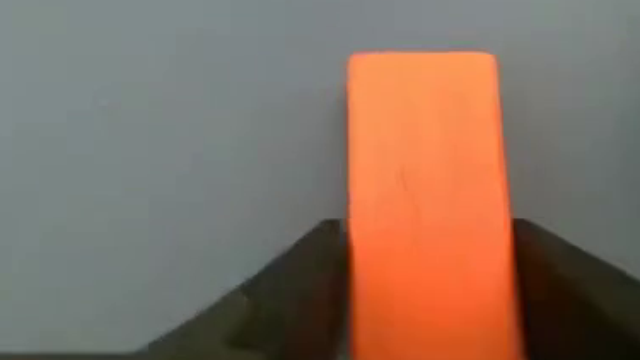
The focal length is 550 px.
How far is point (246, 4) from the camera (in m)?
0.13
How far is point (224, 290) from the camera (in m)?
0.11
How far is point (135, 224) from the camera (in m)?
0.12
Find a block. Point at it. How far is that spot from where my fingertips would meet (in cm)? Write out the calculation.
Where the fingertips would meet: pixel (422, 237), depth ≈ 10.9 cm
Block: pixel (429, 209), depth ≈ 9.8 cm
Ahead = object depth − fingertip depth = 9.8 − 10.9 = -1.1 cm
Right of the fingertips ≈ 0.0 cm
Down from the fingertips ≈ -0.7 cm
Straight-line distance = √(ahead² + right² + down²) = √((-1.1)² + 0.0² + (-0.7)²) = 1.3 cm
